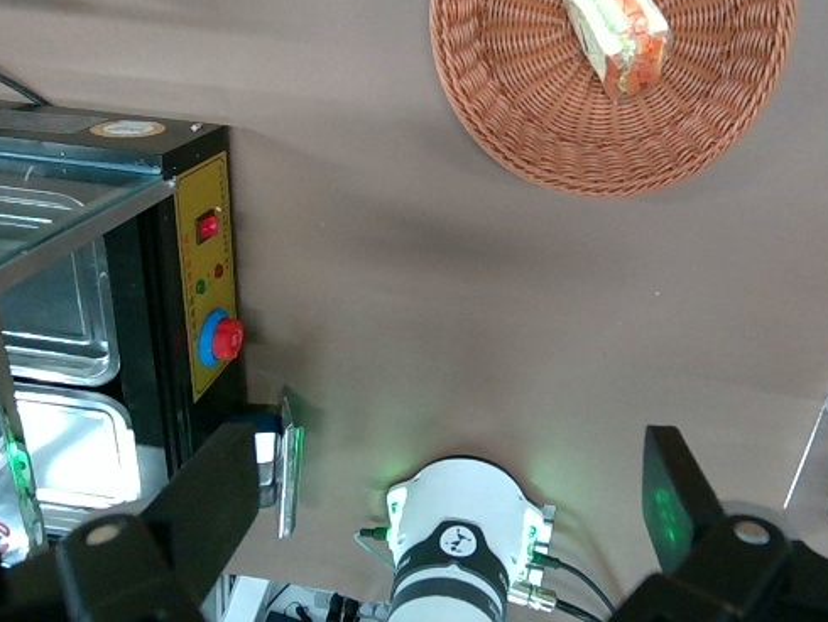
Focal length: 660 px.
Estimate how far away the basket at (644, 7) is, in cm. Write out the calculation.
Actual size ~ 28.9 cm
Edges: (431, 7), (795, 7)
Size in pixels = 795 - 431 = 364 px
Depth = focal length * actual size / size in pixels = 660 * 28.9 / 364 = 52.4 cm
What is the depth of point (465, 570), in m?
0.624
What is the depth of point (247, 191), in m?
0.669
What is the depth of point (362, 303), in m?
0.705
